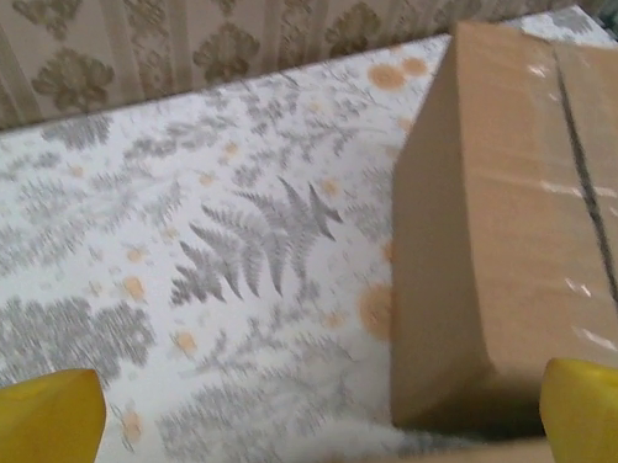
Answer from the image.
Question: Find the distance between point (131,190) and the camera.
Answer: 402 mm

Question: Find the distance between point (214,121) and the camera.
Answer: 452 mm

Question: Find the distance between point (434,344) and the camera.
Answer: 259 mm

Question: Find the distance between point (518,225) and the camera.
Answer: 237 mm

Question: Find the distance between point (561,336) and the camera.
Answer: 209 mm

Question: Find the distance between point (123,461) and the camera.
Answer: 306 mm

